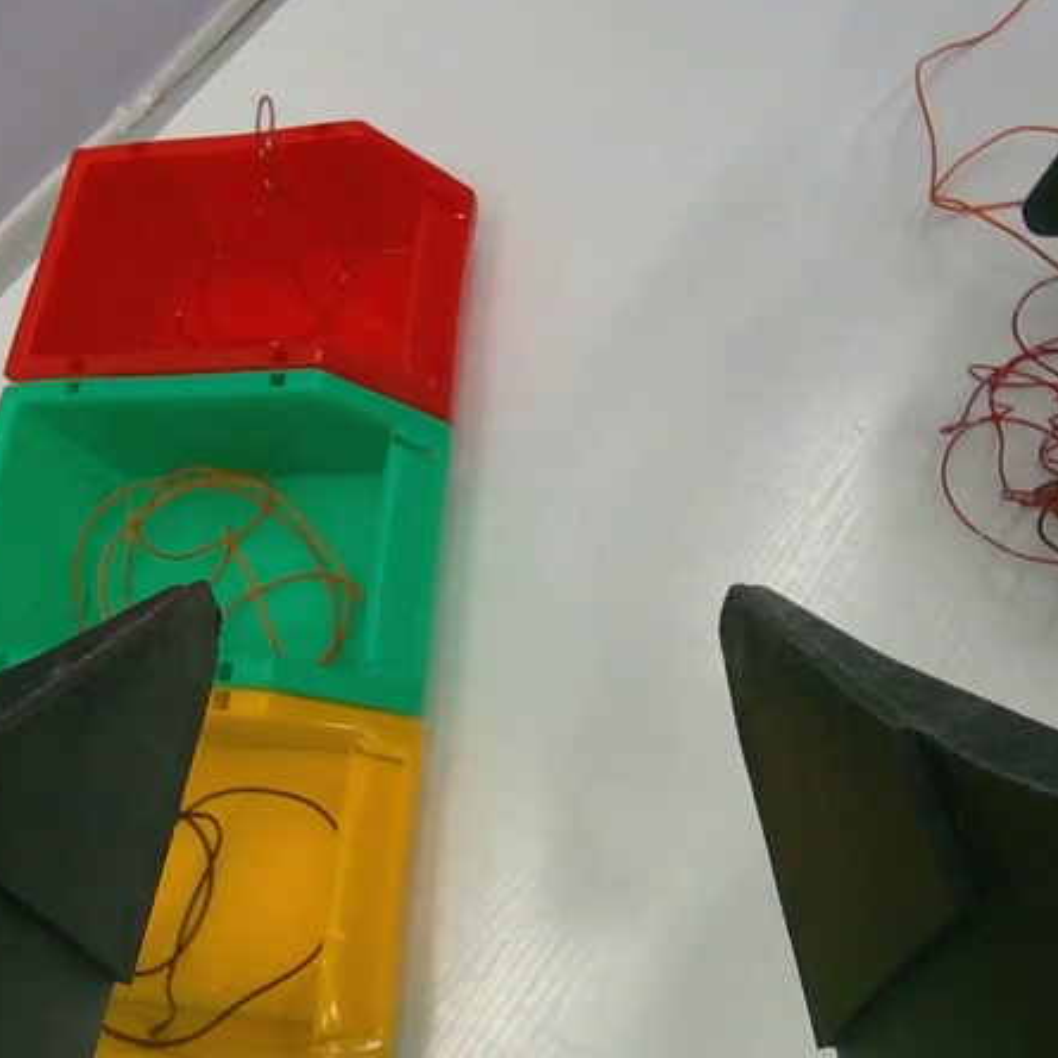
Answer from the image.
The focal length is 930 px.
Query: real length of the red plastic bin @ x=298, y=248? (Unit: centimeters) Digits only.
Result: 18
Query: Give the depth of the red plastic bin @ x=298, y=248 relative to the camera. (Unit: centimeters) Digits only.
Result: 45
